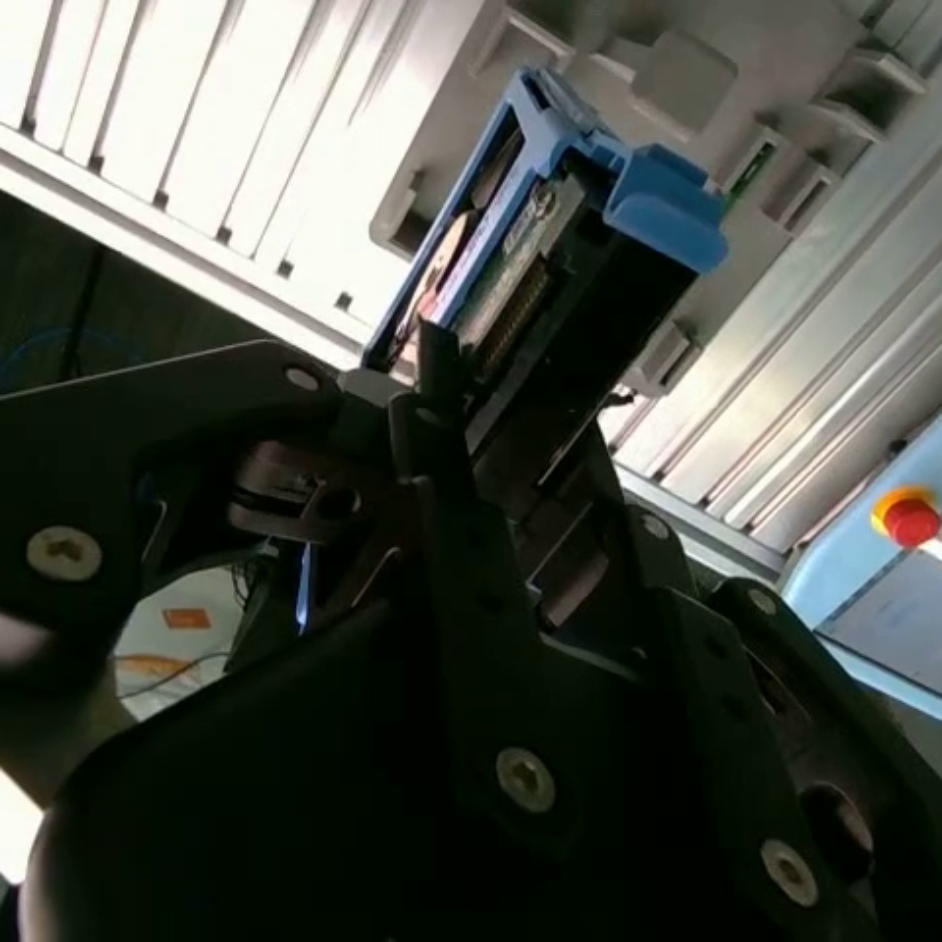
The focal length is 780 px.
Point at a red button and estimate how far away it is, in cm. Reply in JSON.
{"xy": [911, 521], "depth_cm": 46.1}
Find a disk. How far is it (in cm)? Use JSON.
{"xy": [515, 256], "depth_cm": 15.2}
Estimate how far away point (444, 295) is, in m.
0.183
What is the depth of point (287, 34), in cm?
39.7
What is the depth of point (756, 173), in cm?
40.6
